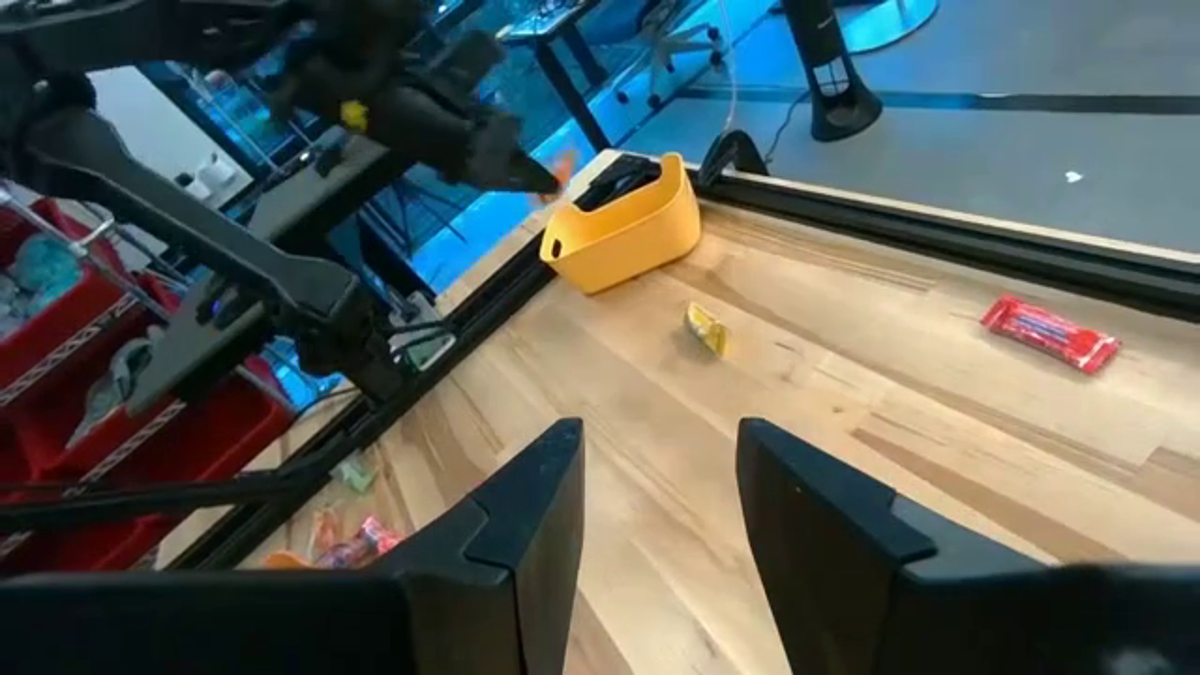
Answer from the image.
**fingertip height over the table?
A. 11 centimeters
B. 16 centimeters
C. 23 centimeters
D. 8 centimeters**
C.

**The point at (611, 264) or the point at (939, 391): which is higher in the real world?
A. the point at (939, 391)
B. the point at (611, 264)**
B.

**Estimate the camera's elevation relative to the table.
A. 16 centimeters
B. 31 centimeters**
B.

